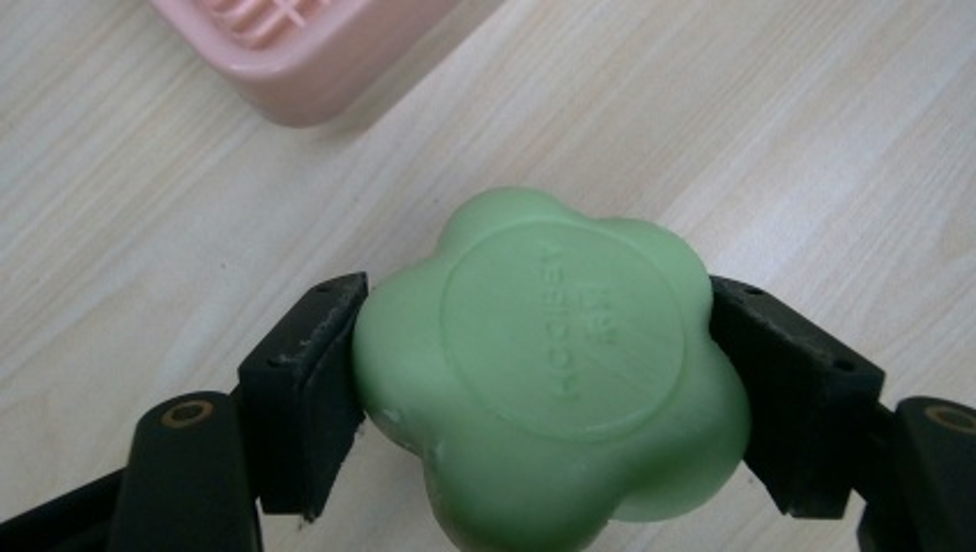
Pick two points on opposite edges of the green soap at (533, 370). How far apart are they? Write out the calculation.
Real span ≈ 5.8 cm
Edges: (376, 424), (709, 311)
Span in pixels = √((709 − 376)² + (424 − 311)²) = 352 px
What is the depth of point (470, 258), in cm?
8.2
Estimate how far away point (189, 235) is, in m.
0.159
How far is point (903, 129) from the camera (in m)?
0.166
